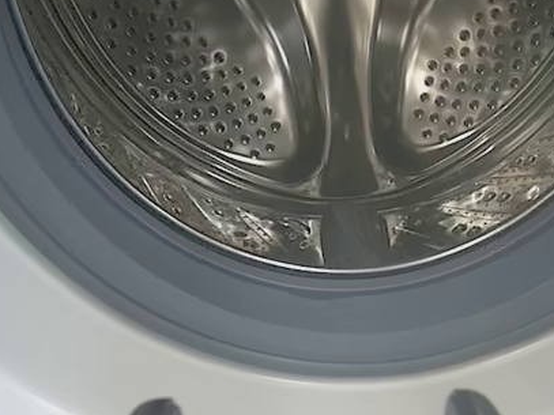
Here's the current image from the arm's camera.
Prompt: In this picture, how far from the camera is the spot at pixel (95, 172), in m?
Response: 0.312 metres

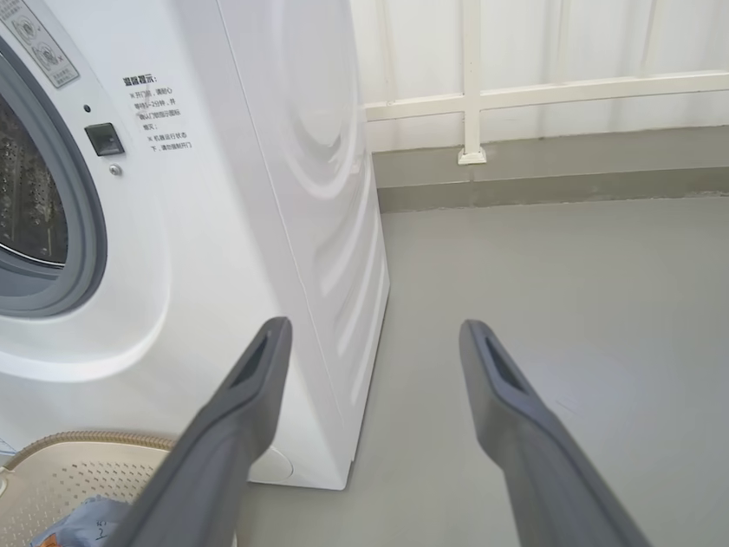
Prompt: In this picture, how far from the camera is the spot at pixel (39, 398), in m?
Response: 0.494 metres

